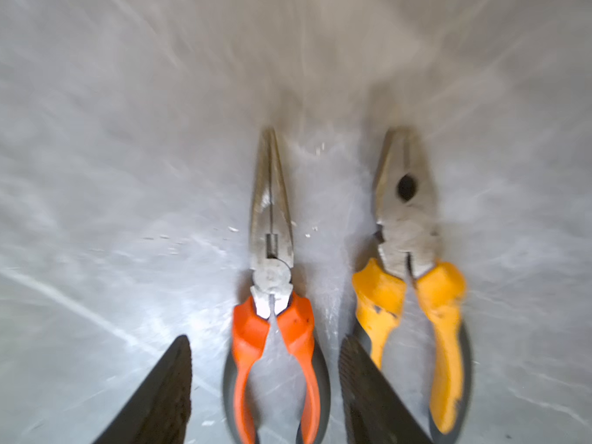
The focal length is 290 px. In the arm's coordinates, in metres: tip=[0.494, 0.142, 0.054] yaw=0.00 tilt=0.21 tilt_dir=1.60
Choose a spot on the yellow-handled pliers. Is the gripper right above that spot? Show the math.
Yellow-handled pliers: pixel (406, 239)
Where the gripper would land: (261, 293)
Gap right in the image: about 0.058 m
Gap up in the image: about 0.025 m
Image right, in the arm's axes = (cos(yaw), sin(yaw)) = (cos(0.00), sin(0.00)) = (1.000, 0.000)
Image up, in the arm's axes = (-sin(yaw), cos(yaw)) = (0.000, 1.000)
Move = gap right * image right + gap up * image up = 0.058 * (1.000, 0.000) + 0.025 * (0.000, 1.000) = (0.058, 0.025) m
New position = tip + move = (0.494, 0.142) + (0.058, 0.025) = (0.552, 0.167) m
Distance to move = sqrt(0.058^2 + 0.025^2) = 0.063 m
Lined up (within 0.02 m)? 0.063 >= 0.02, so no
